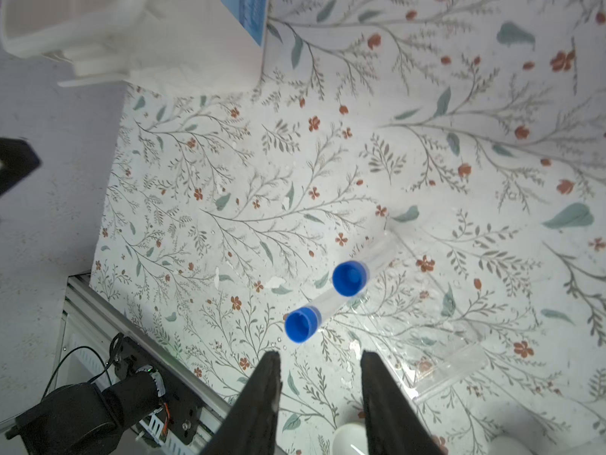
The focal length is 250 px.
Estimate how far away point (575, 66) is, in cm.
21.4
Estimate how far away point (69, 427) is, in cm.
29.0
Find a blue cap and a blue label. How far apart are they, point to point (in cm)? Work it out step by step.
Blue cap: at (350, 272), depth ≈ 12.2 cm
Blue label: at (253, 21), depth ≈ 30.6 cm
Difference across the image ≈ 26.6 cm
Depth difference = 30.6 - 12.2 = 18.4 cm
Straight-line distance = √(difference across the image² + depth difference²) = √(26.6² + 18.4²) = 32.3 cm
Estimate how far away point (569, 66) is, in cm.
21.6
